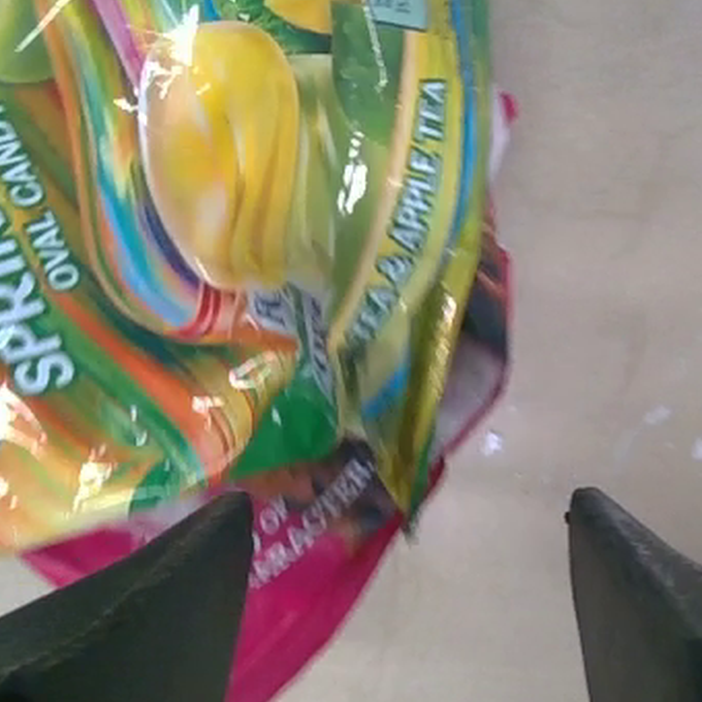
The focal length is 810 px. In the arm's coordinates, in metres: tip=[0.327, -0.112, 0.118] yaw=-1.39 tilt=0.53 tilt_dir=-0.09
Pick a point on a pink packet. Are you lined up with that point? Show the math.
Pink packet: pixel (300, 622)
Going straight down, the gripper lands at: (402, 475)
Error right in the picture: about -0.023 m
Error up in the picture: about -0.048 m
Picture right, in the arm's axes = (cos(yaw), sin(yaw)) = (cos(-1.39), sin(-1.39)) = (0.180, -0.984)
Picture up, in the arm's axes = (-sin(yaw), cos(yaw)) = (0.984, 0.180)
Move = error right * picture right + error up * picture up = -0.023 * (0.180, -0.984) + (-0.048) * (0.984, 0.180) = (-0.051, 0.014) m
New position = tip + move = (0.327, -0.112) + (-0.051, 0.014) = (0.276, -0.098) m
Distance to move = sqrt((-0.051)^2 + 0.014^2) = 0.053 m
Lined up (within 0.02 m)? 0.053 >= 0.02, so no
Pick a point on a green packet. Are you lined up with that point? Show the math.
Green packet: pixel (135, 219)
Going straight down, the gripper lands at: (402, 475)
Error right in the picture: about -0.047 m
Error up in the picture: about 0.050 m
Picture right, in the arm's axes = (cos(yaw), sin(yaw)) = (cos(-1.39), sin(-1.39)) = (0.180, -0.984)
Picture up, in the arm's axes = (-sin(yaw), cos(yaw)) = (0.984, 0.180)
Move = error right * picture right + error up * picture up = -0.047 * (0.180, -0.984) + 0.050 * (0.984, 0.180) = (0.041, 0.055) m
New position = tip + move = (0.327, -0.112) + (0.041, 0.055) = (0.368, -0.057) m
Distance to move = sqrt(0.041^2 + 0.055^2) = 0.069 m
Lined up (within 0.02 m)? 0.069 >= 0.02, so no
